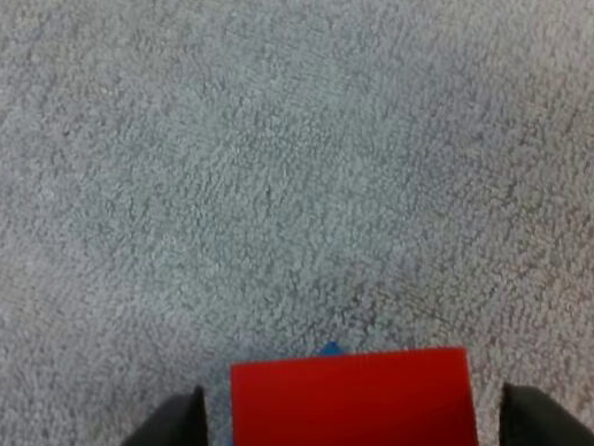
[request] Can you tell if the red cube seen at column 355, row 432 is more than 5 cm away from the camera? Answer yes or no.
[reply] yes
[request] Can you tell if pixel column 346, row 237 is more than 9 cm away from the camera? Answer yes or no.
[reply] yes
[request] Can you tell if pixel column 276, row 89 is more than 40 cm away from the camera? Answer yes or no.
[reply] no
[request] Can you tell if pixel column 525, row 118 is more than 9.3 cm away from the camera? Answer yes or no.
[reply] yes
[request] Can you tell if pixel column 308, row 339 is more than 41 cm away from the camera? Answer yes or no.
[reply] no
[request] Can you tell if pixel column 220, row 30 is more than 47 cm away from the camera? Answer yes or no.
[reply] no
